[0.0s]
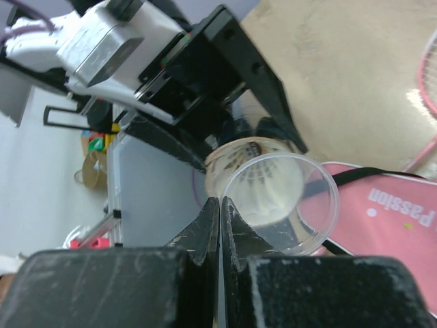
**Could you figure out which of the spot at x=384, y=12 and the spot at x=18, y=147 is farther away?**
The spot at x=18, y=147

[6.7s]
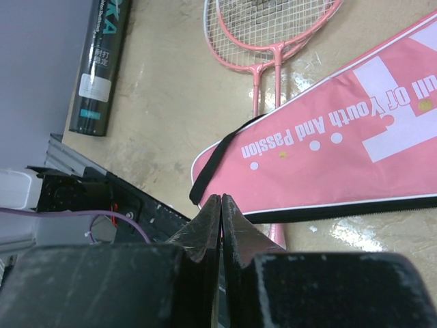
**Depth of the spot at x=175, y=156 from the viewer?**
About 18.3 inches

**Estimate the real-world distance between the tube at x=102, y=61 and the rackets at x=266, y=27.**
About 13.3 inches

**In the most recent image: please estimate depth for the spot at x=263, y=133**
About 13.0 inches

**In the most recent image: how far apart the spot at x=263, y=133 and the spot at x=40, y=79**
About 23.3 inches

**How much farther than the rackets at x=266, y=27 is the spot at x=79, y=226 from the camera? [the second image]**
About 9.4 inches

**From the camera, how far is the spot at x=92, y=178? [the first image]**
About 95.9 inches

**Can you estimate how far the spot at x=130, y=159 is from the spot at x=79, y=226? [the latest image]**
About 8.8 inches

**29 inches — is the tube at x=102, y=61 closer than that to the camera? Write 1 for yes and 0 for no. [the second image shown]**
1

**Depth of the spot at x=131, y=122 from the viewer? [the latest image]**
About 21.0 inches

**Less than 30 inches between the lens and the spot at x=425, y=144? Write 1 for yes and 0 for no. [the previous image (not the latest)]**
1

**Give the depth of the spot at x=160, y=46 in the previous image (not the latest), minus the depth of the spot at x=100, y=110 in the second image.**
-13.6 inches

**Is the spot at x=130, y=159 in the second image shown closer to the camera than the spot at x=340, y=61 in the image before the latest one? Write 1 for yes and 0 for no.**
0

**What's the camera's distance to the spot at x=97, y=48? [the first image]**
About 5.8 inches

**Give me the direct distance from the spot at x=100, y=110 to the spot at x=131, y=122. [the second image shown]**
About 2.7 inches

